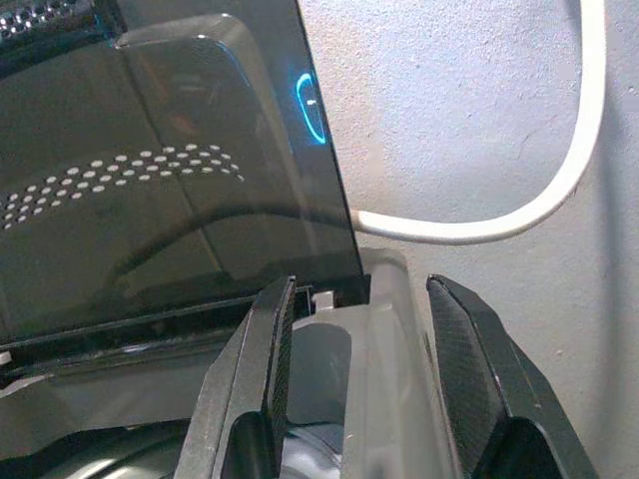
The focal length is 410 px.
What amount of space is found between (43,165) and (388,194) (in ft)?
1.196

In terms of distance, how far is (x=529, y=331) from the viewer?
0.546m

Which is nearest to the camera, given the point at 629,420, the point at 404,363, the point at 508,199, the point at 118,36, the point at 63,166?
the point at 404,363

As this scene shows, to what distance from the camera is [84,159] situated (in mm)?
338

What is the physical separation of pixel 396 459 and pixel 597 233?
0.466 metres

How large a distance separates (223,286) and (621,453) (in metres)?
0.634

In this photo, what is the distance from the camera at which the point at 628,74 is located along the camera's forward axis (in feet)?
1.412

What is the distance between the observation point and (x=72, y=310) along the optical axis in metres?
0.384

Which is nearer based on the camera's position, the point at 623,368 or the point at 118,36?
the point at 118,36

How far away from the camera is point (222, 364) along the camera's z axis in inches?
3.03

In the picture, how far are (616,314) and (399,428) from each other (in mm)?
499

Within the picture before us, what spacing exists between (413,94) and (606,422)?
1.762 feet

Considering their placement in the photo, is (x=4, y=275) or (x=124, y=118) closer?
(x=124, y=118)

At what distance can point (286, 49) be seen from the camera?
285 mm

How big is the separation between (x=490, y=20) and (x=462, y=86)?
0.238ft

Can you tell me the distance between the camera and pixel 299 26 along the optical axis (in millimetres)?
280

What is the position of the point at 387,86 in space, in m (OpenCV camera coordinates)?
(0.081, -0.174, 0.475)

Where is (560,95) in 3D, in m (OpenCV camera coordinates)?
(0.270, -0.154, 0.448)

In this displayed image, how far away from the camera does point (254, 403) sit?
69mm

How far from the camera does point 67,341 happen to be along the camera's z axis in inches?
14.80

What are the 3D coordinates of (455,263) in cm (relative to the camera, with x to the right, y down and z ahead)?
(17.8, 4.0, 52.5)

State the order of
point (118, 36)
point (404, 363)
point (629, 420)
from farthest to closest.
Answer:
point (629, 420)
point (118, 36)
point (404, 363)

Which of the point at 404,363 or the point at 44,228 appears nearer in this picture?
the point at 404,363
